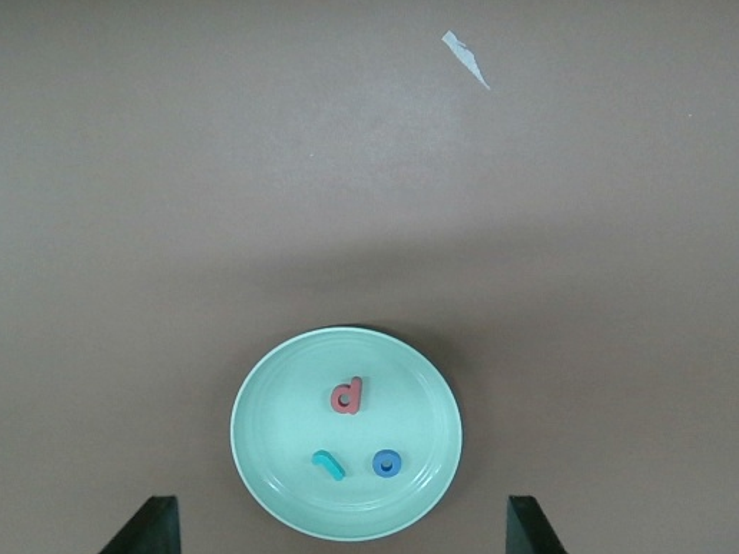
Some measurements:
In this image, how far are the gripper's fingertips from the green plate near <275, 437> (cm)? Distance from the claw tips to the green plate near <275, 437> is estimated at 35 centimetres.
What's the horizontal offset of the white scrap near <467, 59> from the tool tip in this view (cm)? The left-right offset of the white scrap near <467, 59> with respect to the end effector is 8 centimetres right.
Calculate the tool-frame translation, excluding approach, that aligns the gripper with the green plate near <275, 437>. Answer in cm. To center the green plate near <275, 437> on the tool axis, the gripper moves 8 centimetres left and 9 centimetres down.
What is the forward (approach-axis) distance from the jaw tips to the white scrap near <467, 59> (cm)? Depth-wise, along the approach, the white scrap near <467, 59> lies in front of the fingers by 29 centimetres.
